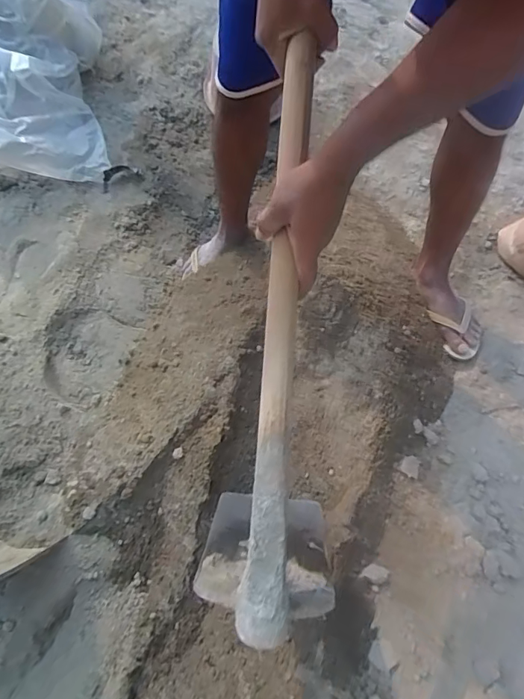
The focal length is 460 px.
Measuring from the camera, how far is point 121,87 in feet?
4.421

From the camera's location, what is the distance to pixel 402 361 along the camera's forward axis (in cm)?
92.9

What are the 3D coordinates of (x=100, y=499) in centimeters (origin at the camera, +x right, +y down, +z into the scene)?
(-28.7, 26.5, 80.9)

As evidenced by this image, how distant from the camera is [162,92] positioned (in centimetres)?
132.8

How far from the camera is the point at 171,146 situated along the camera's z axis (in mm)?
1282

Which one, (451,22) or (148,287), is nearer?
(451,22)

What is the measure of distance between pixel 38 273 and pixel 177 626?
2.675ft

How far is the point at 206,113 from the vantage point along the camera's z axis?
1302 mm

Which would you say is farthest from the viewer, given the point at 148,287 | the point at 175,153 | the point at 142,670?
the point at 175,153

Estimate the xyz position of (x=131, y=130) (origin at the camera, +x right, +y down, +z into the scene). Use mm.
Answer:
(-369, -621, 1294)

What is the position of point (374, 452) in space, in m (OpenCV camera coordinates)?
(0.202, 0.185, 0.821)

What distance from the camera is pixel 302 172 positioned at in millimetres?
441

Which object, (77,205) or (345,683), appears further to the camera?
(77,205)

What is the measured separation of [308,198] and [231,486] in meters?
0.598

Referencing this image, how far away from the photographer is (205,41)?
137.7cm

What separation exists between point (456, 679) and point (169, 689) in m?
0.450

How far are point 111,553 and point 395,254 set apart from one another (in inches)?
35.06

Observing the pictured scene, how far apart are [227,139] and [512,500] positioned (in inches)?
33.61

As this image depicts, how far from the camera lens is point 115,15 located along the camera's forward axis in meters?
1.429

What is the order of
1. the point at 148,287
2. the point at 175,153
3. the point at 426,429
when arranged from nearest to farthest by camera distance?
the point at 426,429 → the point at 148,287 → the point at 175,153

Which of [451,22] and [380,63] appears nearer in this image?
[451,22]

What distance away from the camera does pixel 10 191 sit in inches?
46.42

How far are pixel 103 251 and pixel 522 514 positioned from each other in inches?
42.63
